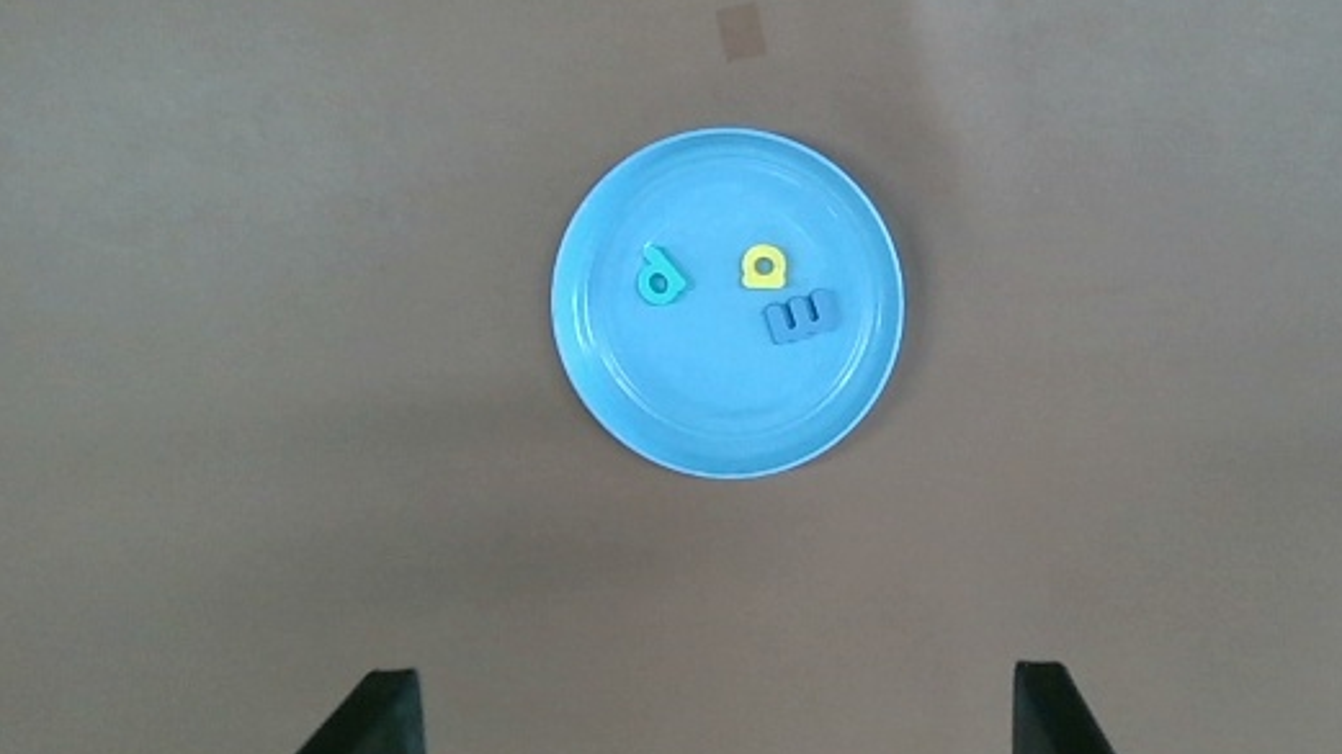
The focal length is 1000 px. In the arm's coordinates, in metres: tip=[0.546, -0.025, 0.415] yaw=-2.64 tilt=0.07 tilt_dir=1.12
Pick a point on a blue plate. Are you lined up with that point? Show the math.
Blue plate: pixel (722, 379)
Going straight down, the gripper lands at: (808, 323)
Error right in the image ≈ -0.051 m
Error up in the image ≈ -0.033 m
Image right, in the arm's axes = (cos(yaw), sin(yaw)) = (cos(-2.64), sin(-2.64)) = (-0.877, -0.481)
Image up, in the arm's axes = (-sin(yaw), cos(yaw)) = (0.481, -0.877)
Move = error right × image right + error up × image up = -0.051 × (-0.877, -0.481) + (-0.033) × (0.481, -0.877) = (0.029, 0.053) m
Target = tip + move = (0.546, -0.025) + (0.029, 0.053) = (0.575, 0.028) m
Length of the move = √(0.029² + 0.053²) = 0.060 m
Lined up (within 0.02 m)? 0.060 ≥ 0.02, so no
